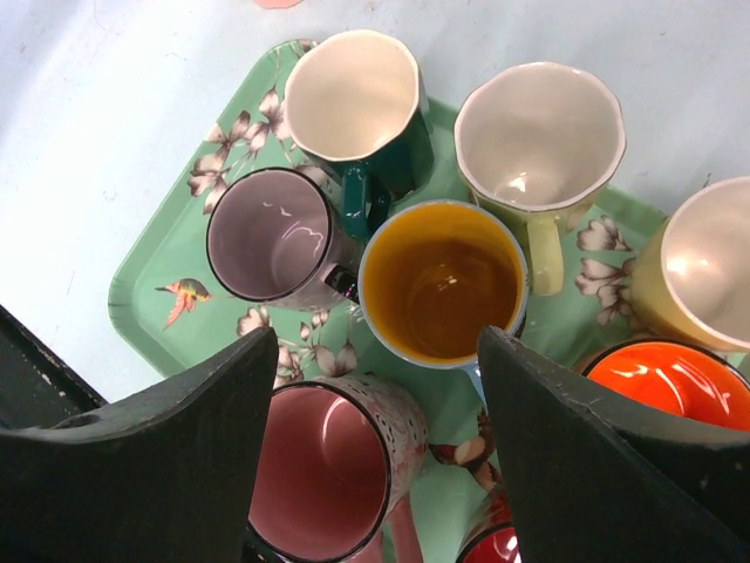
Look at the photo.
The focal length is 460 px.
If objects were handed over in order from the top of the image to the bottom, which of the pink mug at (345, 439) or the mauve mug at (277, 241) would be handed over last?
the pink mug
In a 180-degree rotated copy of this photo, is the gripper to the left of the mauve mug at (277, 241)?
yes
